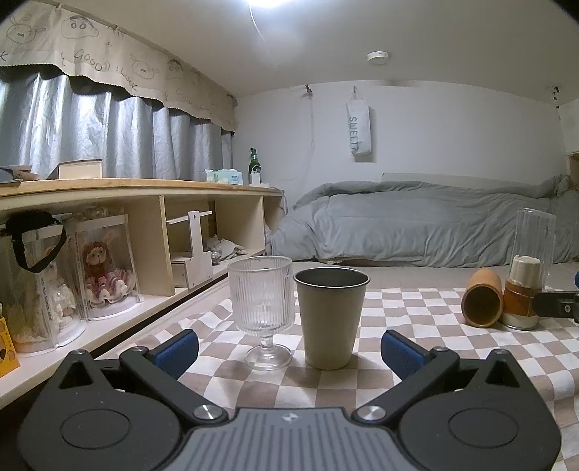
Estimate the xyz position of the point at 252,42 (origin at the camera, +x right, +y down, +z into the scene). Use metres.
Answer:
(-0.164, -0.881, 1.025)

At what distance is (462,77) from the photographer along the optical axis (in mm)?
1173

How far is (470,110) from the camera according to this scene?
1.26 m

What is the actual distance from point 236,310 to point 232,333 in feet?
0.39

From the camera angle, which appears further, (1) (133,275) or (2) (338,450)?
(1) (133,275)

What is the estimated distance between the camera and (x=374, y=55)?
1083mm

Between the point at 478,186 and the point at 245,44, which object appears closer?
the point at 245,44

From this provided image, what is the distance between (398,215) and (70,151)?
127.1 centimetres

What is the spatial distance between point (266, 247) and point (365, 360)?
913 mm

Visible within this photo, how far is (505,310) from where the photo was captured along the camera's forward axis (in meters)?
0.33

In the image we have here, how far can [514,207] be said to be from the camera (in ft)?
3.49

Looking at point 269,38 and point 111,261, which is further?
point 269,38

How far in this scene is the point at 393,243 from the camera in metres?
1.07

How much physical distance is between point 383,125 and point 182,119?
1.06 metres

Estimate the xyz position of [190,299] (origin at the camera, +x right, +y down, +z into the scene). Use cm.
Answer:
(-25.7, 16.2, 67.1)

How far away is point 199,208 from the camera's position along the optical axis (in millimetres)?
1204

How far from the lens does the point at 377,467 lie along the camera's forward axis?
0.121 ft
